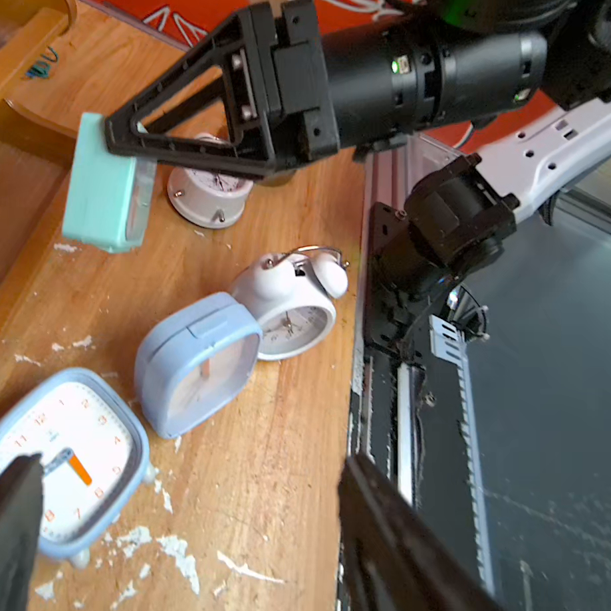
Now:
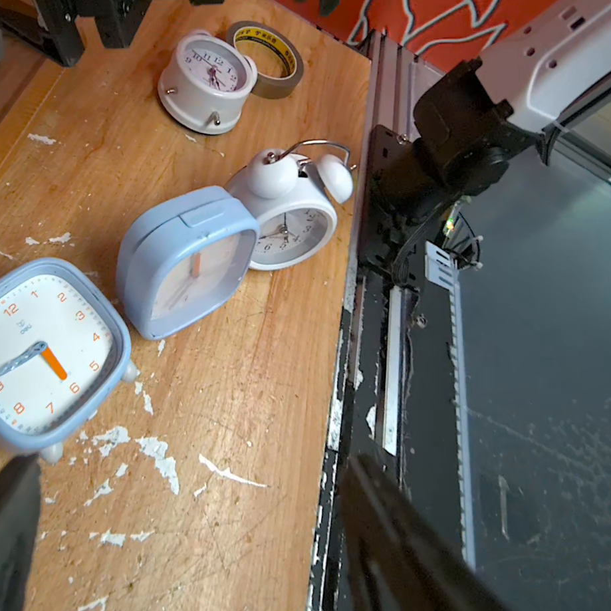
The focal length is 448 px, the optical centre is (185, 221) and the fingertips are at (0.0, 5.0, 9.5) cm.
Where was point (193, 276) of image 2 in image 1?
[204, 377]
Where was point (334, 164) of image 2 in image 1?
[329, 264]
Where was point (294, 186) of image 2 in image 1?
[292, 288]
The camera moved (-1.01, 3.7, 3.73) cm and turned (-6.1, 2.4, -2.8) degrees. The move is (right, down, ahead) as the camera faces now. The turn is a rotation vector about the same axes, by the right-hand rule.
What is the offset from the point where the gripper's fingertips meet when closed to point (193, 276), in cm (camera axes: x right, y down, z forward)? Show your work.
Same point in image 1: (204, 377)
Lens distortion: small, but non-square pixels can throw off triangulation
Depth by eye ≈ 30.1 cm
Right of the camera ≈ 0.5 cm
Down from the camera ≈ 3.5 cm
Offset = (right, down, depth) − fingertips = (0.5, 3.5, 30.1) − (0.0, 5.0, 9.5) = (0.5, -1.5, 20.6) cm
Between the fingers? no
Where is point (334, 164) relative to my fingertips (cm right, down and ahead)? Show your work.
Same point in image 1: (329, 264)
Lens distortion: small, but non-square pixels can throw off triangulation
Depth by eye ≈ 32.4 cm
Right of the camera ≈ 10.8 cm
Down from the camera ≈ -3.8 cm
Offset = (right, down, depth) − fingertips = (10.8, -3.8, 32.4) − (0.0, 5.0, 9.5) = (10.8, -8.8, 22.9) cm
Between the fingers? no
